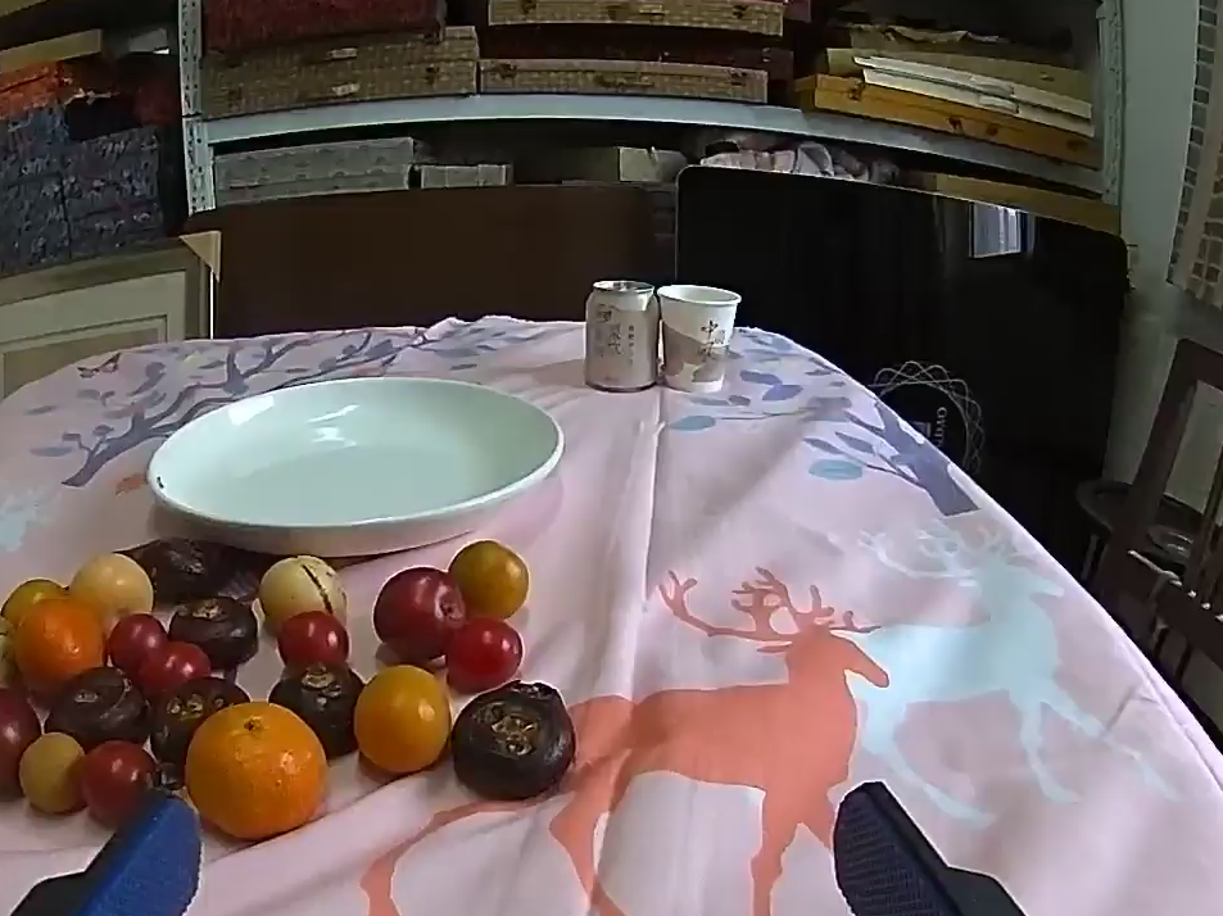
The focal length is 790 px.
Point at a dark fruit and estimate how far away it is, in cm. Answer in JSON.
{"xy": [512, 742], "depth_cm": 26.5}
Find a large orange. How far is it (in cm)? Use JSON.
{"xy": [256, 760], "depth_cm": 23.3}
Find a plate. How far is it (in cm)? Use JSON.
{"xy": [384, 465], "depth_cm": 51.7}
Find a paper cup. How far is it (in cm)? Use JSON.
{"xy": [697, 320], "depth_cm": 63.6}
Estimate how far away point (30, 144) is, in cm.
132.2
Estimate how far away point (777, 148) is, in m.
1.33
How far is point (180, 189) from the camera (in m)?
1.39
